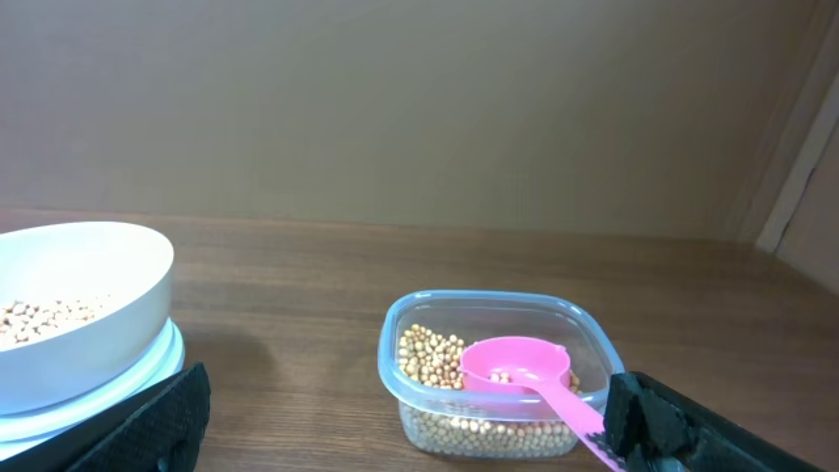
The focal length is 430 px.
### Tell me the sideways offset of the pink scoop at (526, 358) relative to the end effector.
right: 8.0 cm

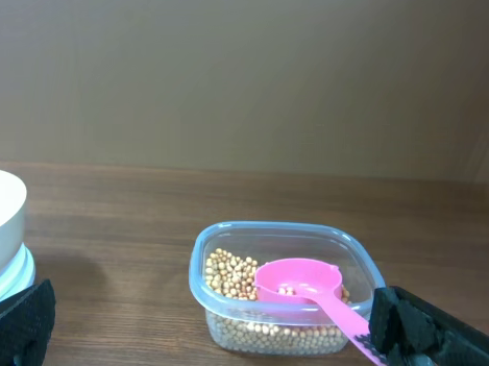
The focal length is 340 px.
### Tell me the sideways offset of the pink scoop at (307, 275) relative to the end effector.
right: 7.9 cm

